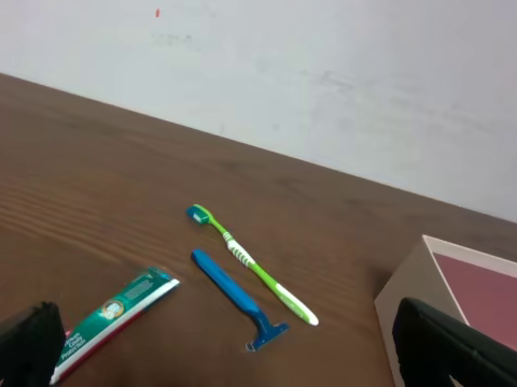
**Question:** Quick one: is the teal toothpaste tube @ (151, 285) leftward of the tool tip? (Y/N)
**Answer:** Y

**Question:** Quick one: is the toothbrush @ (199, 214) leftward of the tool tip? (Y/N)
**Answer:** Y

**Question:** Quick one: is the long blue handle @ (209, 267) leftward of the tool tip? (Y/N)
**Answer:** Y

**Question:** Approach-axis distance from fingertips to the toothbrush @ (199, 214), please. A rough figure will do.
**Answer:** approx. 278 millimetres

**Question:** Is the long blue handle @ (209, 267) still farther away than 100 millimetres along the line the tool tip is pointing? (Y/N)
**Answer:** Y

